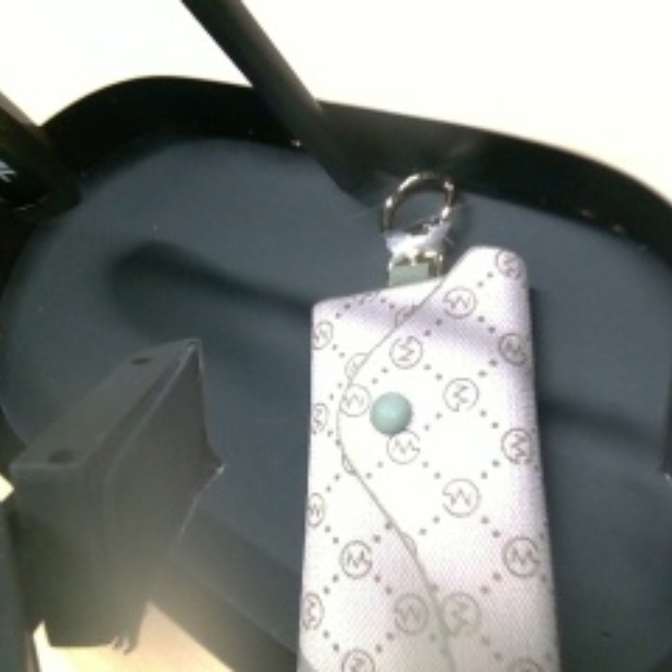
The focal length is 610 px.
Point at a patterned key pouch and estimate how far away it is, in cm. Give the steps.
Location: (432, 491)
Endpoints: (309, 459), (539, 459)
Span in the image = 539 − 309 = 230 px
Actual span ≈ 5.8 cm
Distance from the camera = focal length × actual span / span in the image = 610 × 5.8 / 230 = 15.4 cm
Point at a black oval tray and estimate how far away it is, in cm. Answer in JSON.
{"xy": [43, 348], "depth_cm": 24.5}
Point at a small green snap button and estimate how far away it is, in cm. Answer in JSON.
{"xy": [396, 413], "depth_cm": 14.7}
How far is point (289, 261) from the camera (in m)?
0.213
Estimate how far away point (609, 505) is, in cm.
14.9
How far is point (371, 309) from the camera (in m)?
0.166
